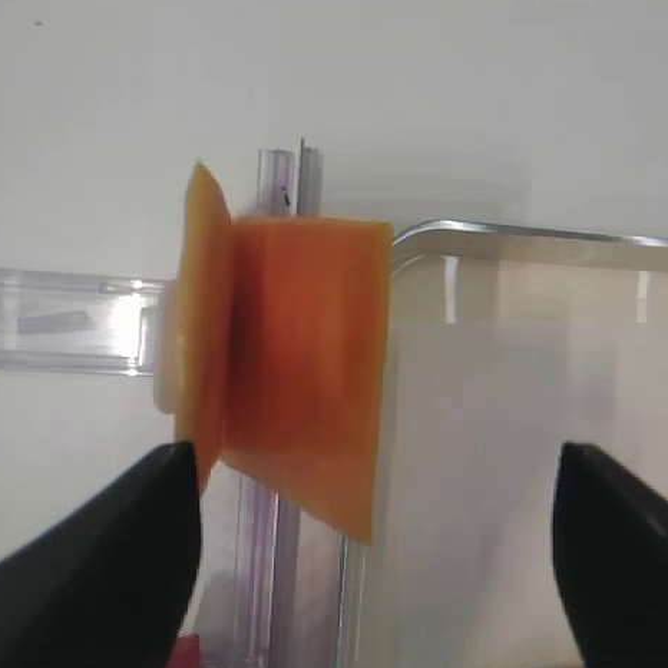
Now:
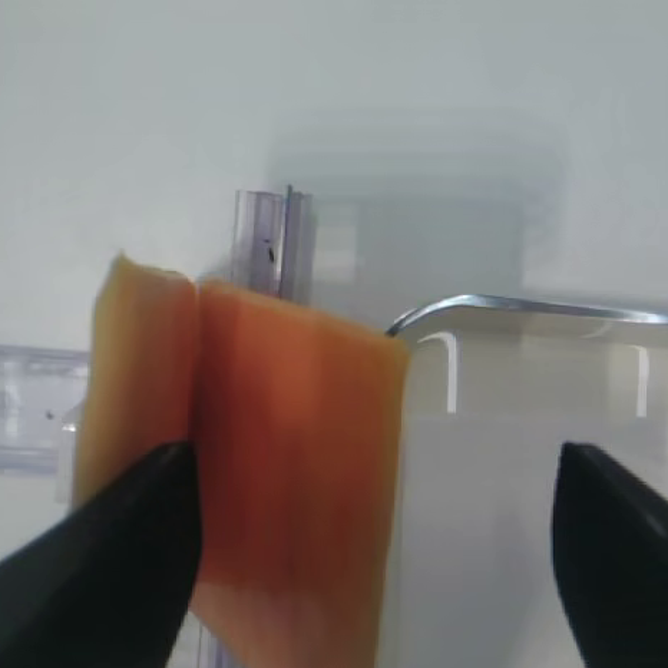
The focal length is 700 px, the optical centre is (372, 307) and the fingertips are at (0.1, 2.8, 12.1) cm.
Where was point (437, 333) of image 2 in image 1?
[423, 255]
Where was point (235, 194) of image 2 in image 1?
[257, 152]
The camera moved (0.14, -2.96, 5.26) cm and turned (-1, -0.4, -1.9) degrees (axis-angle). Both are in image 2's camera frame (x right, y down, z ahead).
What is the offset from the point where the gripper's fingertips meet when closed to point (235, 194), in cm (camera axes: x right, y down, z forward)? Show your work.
Same point in image 1: (257, 152)
Lens distortion: small
With the camera's turn undone = (257, 152) rotated by (1, 0.4, 1.9) degrees = (267, 136)
Parallax in y = 136 - 194 = -58 px
Pixels from centre = 136 - 307 = -171 px
Depth = (focal length × move down - pixels from centre × move ahead) / parallax = (700 × (-2.96) - (-171) × 5.26) / (-58) = (-2072 - (-899.46)) / (-58) = -1172.54 / (-58) = 20.2 cm
Right of the camera = (x - centre x) × depth / focal length = (235 - 372) × 20.2 / 700 = -4.0 cm
Down from the camera = (y - centre y) × depth / focal length = (194 - 307) × 20.2 / 700 = -3.3 cm
Offset = (right, down, depth) - fingertips = (-4.0, -3.3, 20.2) - (0.1, 2.8, 12.1) = (-4.1, -6.1, 8.1) cm
Between the fingers? no
